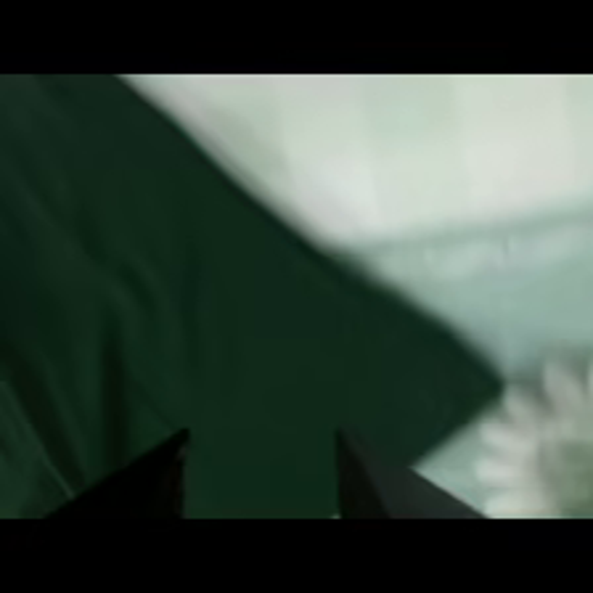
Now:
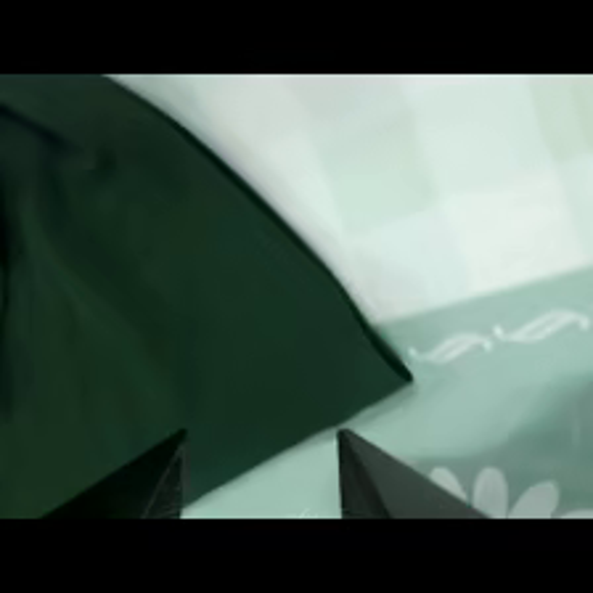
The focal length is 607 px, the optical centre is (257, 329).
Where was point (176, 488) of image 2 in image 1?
on the gripper
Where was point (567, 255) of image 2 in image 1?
out of view
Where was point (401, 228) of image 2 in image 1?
out of view
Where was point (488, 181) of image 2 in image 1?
out of view
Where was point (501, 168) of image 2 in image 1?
out of view
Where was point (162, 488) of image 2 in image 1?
on the gripper
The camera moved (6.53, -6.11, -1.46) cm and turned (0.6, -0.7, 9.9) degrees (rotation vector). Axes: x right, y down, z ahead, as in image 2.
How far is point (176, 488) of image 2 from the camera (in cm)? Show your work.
In image 1: it moves with the camera, so can't triangulate
Depth ~ 17.8 cm
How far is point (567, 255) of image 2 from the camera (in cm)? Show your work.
In image 1: out of view, so can't triangulate
Depth ~ 23.8 cm
